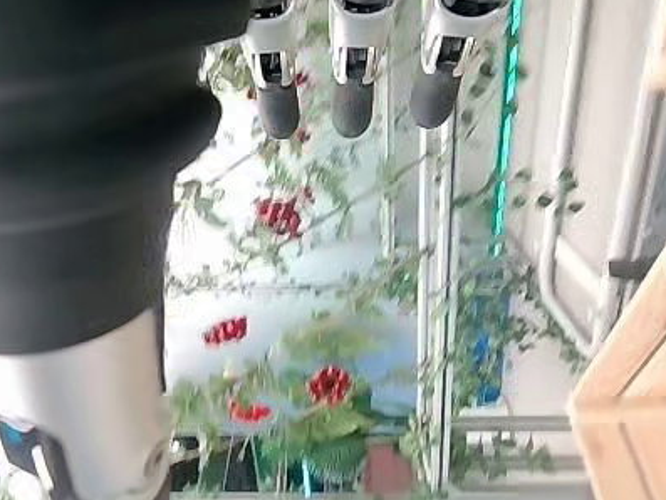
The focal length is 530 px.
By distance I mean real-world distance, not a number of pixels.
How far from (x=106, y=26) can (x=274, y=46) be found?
0.12 meters

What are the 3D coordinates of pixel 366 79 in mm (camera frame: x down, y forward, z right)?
(-57, 180, 11)

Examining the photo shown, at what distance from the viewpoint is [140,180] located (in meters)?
0.06

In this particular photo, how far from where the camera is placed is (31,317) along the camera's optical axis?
0.216 feet

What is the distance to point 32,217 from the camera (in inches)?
2.26

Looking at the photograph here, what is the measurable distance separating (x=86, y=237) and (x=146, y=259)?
1.1 cm

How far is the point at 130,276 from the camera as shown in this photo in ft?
0.23

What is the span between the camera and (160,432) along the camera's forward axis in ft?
0.32

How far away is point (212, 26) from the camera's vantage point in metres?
0.06

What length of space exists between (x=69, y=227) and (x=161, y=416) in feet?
0.16

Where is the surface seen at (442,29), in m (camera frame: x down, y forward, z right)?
(-0.058, 0.144, 0.028)

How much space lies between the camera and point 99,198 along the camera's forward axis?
0.197 ft

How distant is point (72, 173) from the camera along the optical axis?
5.7cm

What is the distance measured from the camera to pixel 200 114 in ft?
0.22

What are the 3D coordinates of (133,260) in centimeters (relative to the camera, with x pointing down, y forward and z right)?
(0.1, 7.0, -2.7)
